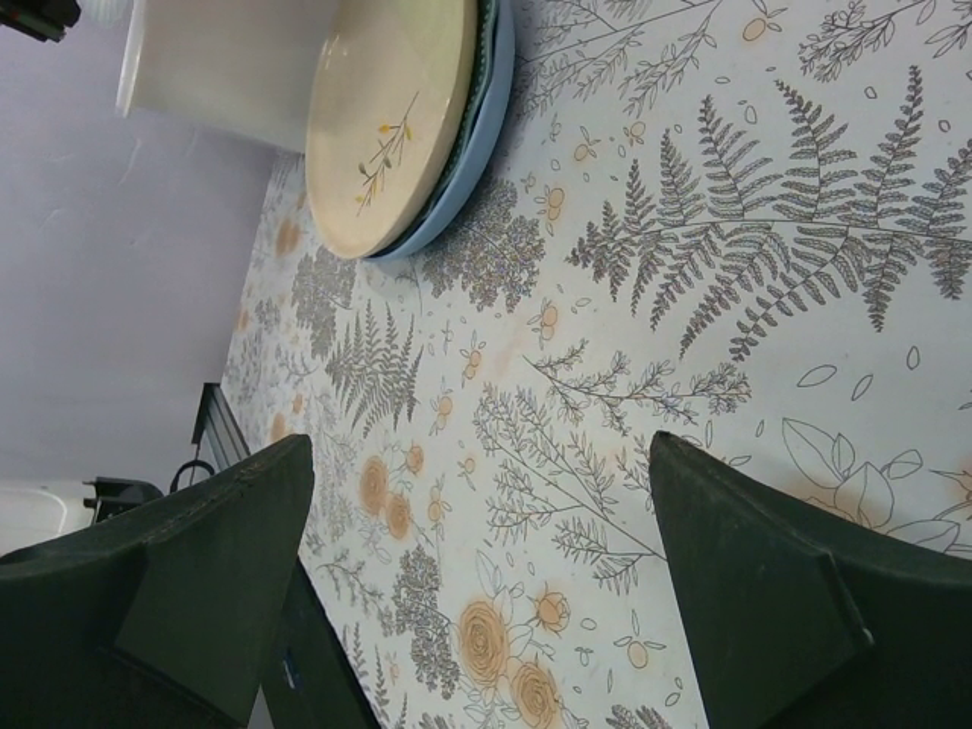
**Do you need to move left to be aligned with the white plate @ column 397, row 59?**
yes

